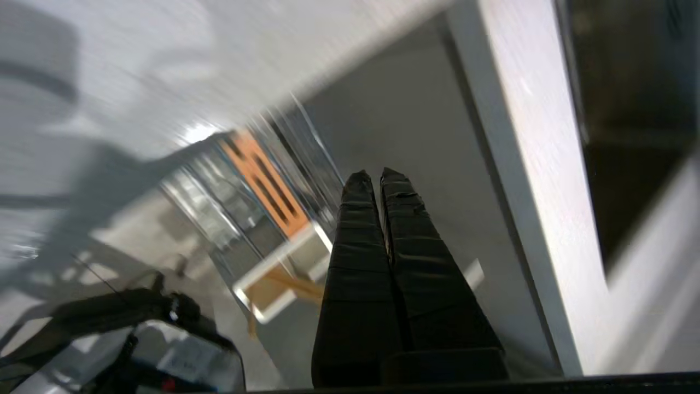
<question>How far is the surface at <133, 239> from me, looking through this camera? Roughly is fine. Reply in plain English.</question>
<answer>94 cm, roughly.</answer>
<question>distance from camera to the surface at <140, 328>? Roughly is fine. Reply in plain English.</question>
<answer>79 cm, roughly.</answer>
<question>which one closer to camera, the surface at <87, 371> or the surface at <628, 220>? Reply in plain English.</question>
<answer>The surface at <628, 220> is closer to the camera.</answer>
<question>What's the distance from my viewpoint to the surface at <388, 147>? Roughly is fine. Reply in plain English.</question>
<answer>That's 59 cm.</answer>
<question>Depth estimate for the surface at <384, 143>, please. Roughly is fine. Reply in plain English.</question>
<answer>About 58 cm from the camera.</answer>
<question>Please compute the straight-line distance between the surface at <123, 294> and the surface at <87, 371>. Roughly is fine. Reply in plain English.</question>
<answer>Looks like 21 cm.</answer>
